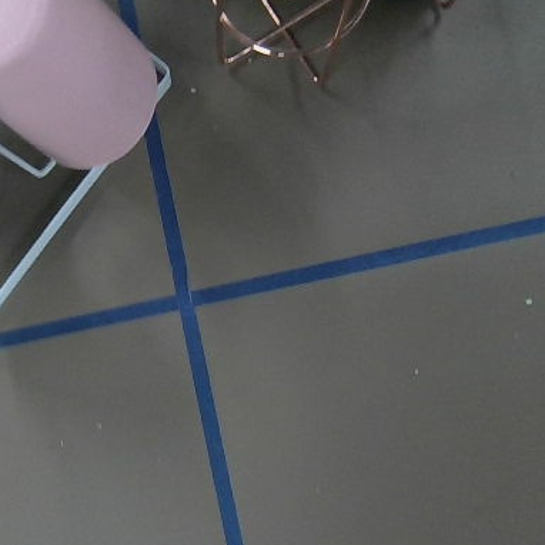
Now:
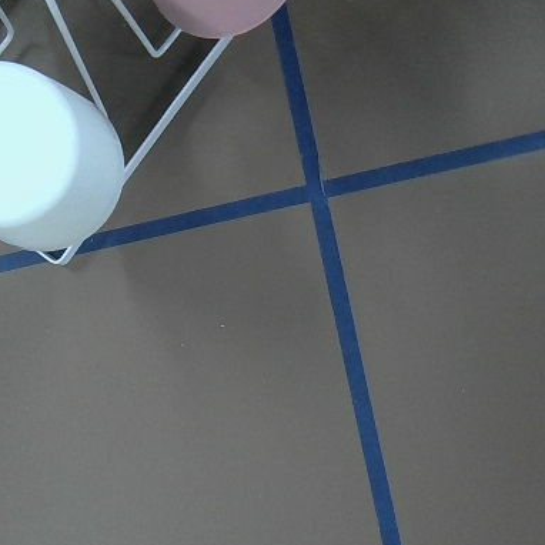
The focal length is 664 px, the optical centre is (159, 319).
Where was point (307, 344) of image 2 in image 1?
[177, 442]
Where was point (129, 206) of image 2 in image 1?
[15, 309]
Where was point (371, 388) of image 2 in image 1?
[236, 485]
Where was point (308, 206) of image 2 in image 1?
[178, 314]
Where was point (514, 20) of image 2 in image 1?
[358, 152]
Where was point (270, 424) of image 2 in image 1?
[143, 518]
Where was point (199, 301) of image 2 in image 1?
[78, 400]
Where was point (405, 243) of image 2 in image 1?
[266, 349]
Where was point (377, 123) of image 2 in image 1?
[239, 240]
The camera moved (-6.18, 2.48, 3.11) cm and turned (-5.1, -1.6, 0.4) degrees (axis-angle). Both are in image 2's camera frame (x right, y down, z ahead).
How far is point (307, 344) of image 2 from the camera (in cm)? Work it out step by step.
In image 1: (177, 442)
Lens distortion: small
Corrected for the turn = (177, 442) rotated by (5.1, 1.6, -0.4) degrees = (196, 382)
Shift in x = 196 - 307 = -111 px
Pixels from centre = 196 - 159 = 37 px
Depth = (focal length × move right - pixels from centre × move ahead) / shift = (664 × (-6.18) - 37 × 3.11) / (-111) = (-4103.52 - 115.07) / (-111) = -4218.59 / (-111) = 38.0 cm
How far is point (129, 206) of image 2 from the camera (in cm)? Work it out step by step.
In image 1: (15, 309)
Lens distortion: small
Corrected for the turn = (15, 309) rotated by (5.1, 1.6, -0.4) degrees = (33, 251)
Shift in x = 33 - 129 = -96 px
Pixels from centre = 33 - 159 = -126 px
Depth = (focal length × move right - pixels from centre × move ahead) / shift = (664 × (-6.18) - (-126) × 3.11) / (-96) = (-4103.52 - (-391.86)) / (-96) = -3711.66 / (-96) = 38.7 cm
